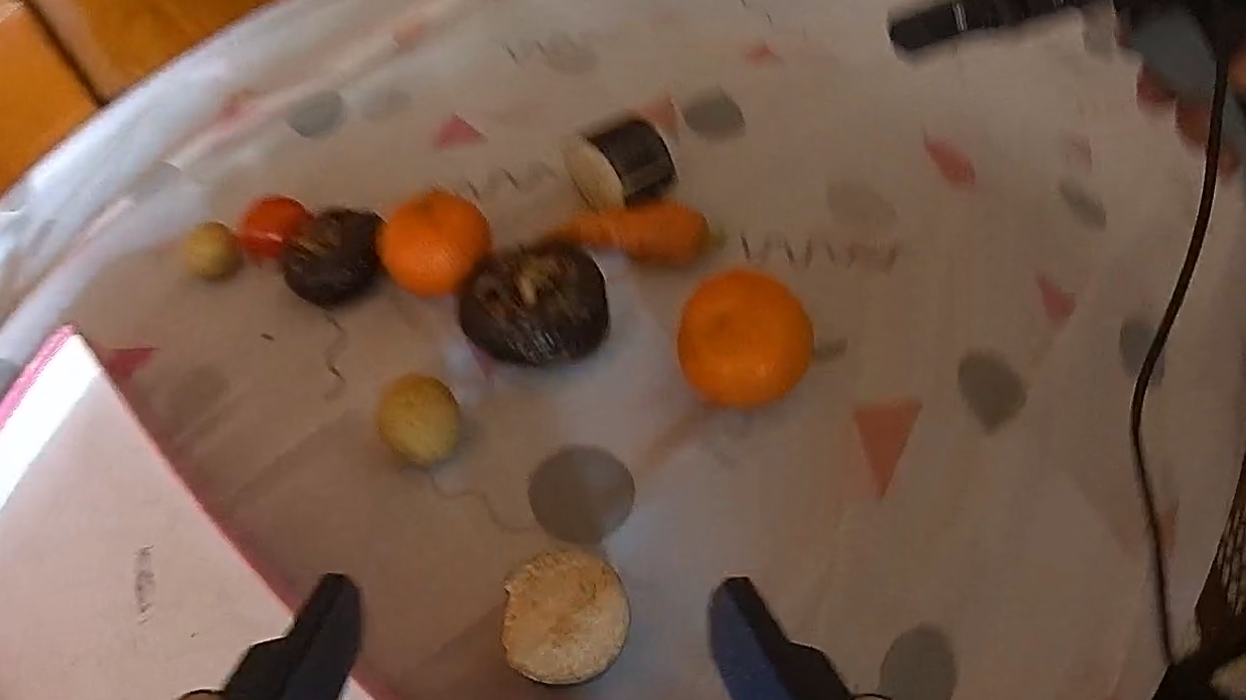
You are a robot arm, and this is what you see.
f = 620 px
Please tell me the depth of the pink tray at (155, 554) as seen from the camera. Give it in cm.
roughly 18.4 cm
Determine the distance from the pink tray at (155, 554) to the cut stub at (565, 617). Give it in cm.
roughly 14.6 cm
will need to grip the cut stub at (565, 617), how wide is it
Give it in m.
roughly 0.030 m
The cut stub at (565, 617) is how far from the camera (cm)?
roughly 14.0 cm
